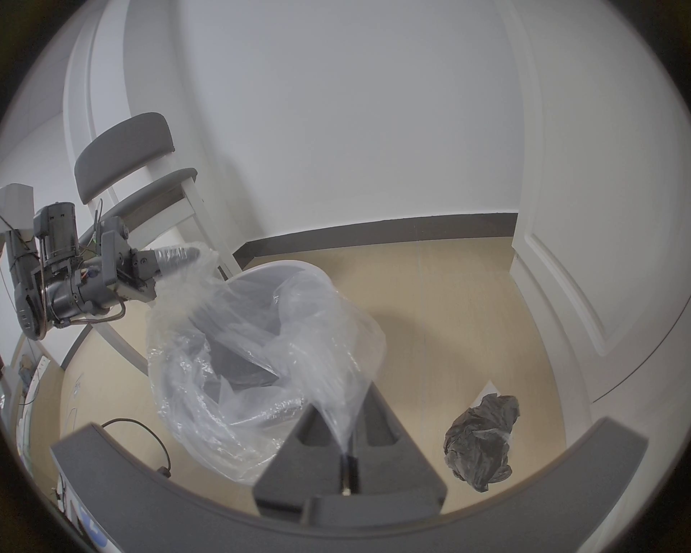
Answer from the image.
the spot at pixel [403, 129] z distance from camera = 44.5 centimetres
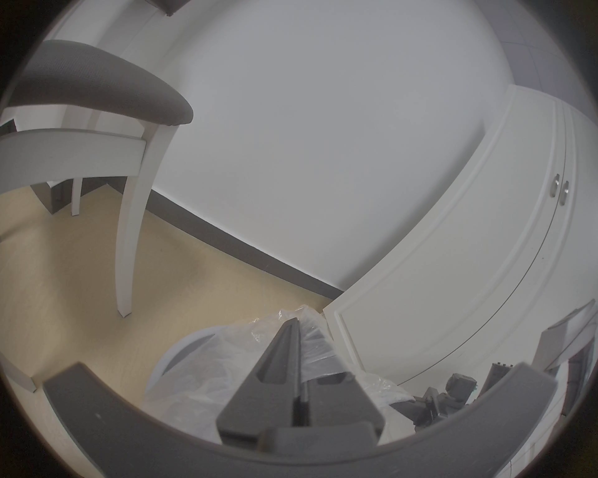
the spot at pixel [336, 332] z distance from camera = 57.2 centimetres
